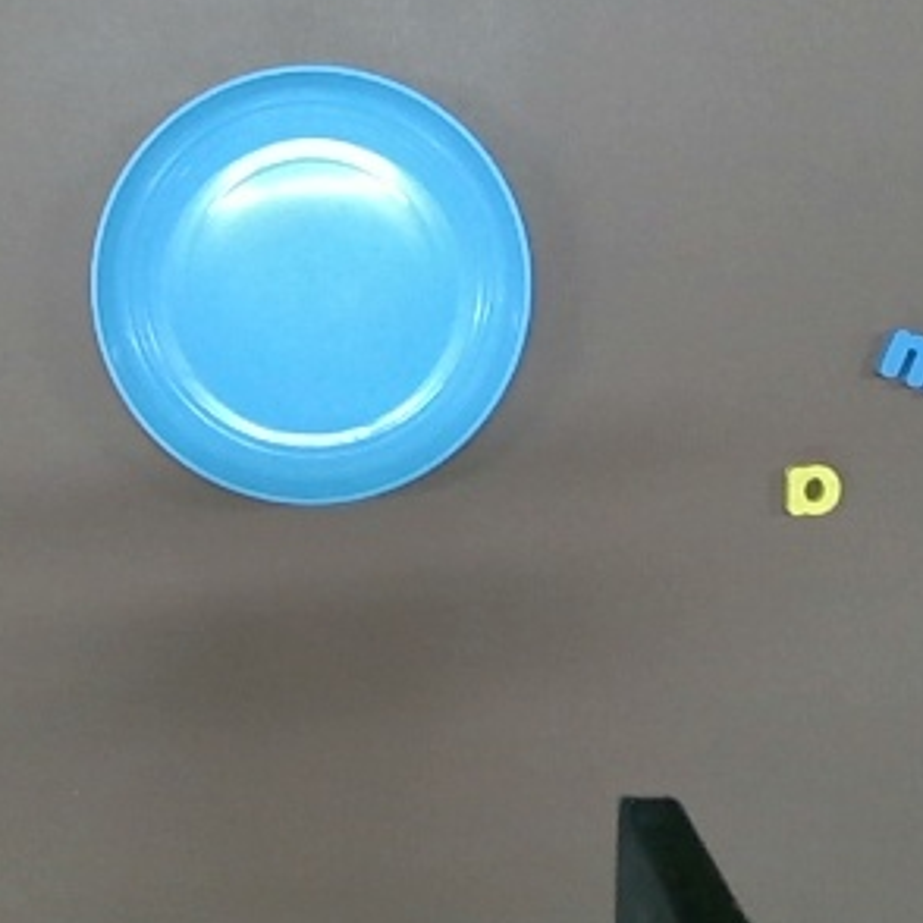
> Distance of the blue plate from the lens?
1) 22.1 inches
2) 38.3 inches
1
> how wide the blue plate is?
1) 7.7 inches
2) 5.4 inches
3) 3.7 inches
1
